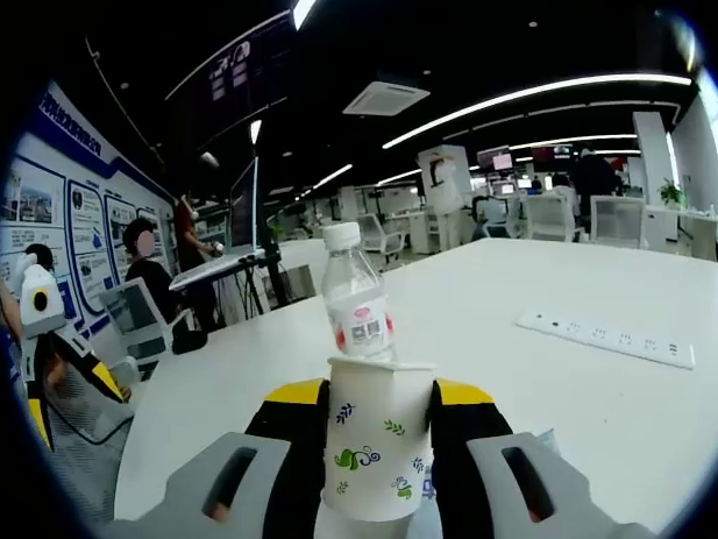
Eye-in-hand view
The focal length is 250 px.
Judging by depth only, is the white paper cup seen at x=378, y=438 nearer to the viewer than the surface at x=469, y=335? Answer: Yes.
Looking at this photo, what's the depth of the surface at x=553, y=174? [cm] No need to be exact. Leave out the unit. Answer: 212
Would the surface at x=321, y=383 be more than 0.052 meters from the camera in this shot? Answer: Yes.
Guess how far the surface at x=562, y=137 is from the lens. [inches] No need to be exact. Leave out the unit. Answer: 128
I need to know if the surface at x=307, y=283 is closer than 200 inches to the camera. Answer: Yes.
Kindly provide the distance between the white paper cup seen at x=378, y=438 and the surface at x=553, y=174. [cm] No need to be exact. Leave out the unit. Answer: 333
